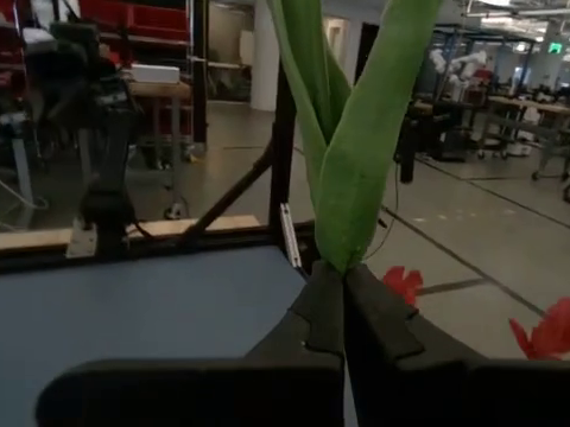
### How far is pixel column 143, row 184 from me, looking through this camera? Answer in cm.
About 348.3 cm.

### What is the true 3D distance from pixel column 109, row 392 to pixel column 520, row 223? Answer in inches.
About 155.3 in.

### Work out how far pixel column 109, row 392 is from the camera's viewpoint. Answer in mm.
About 36 mm.

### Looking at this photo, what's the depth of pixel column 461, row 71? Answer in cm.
About 497.0 cm.

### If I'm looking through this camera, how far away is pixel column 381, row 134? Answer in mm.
About 91 mm.

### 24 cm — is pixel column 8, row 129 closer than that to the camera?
No.

